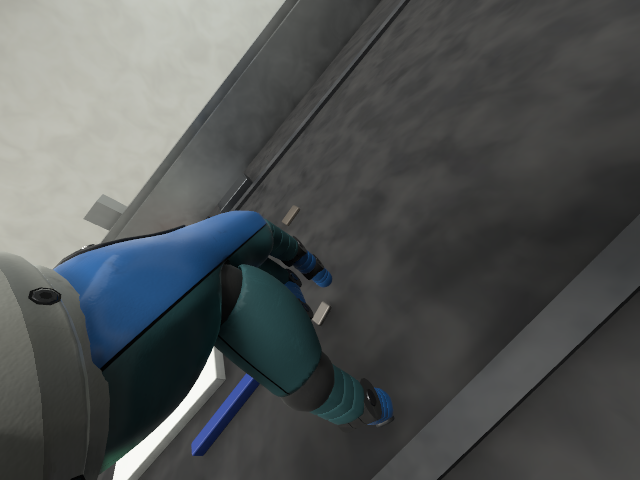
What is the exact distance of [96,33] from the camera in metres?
3.211

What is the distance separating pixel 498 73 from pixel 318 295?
0.297m

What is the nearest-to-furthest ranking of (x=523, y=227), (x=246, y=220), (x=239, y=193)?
1. (x=246, y=220)
2. (x=523, y=227)
3. (x=239, y=193)

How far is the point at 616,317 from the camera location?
13.1cm

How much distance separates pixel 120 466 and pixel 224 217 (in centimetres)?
44.9

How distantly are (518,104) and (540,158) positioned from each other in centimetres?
7.1

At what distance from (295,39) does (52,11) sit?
4.415 metres

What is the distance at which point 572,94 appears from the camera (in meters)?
0.205

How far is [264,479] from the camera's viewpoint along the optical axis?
0.705 ft

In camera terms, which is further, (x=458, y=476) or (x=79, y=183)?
(x=79, y=183)

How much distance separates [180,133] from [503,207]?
186.60 inches

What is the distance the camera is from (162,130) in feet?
12.820

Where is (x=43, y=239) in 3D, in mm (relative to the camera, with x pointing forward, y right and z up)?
(3924, -4177, 8)

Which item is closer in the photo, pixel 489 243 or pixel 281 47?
pixel 489 243

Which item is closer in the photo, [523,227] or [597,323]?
[597,323]

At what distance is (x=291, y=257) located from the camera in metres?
0.169

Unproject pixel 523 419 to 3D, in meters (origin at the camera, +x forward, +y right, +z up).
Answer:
(0.135, 0.106, -0.093)

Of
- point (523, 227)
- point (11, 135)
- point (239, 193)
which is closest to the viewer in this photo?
point (523, 227)

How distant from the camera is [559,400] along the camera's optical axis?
0.130m

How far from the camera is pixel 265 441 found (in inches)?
9.16

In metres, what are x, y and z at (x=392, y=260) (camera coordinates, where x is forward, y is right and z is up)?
(0.239, 0.067, -0.019)

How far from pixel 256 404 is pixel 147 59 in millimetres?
4723

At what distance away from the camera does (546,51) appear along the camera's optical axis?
0.794ft
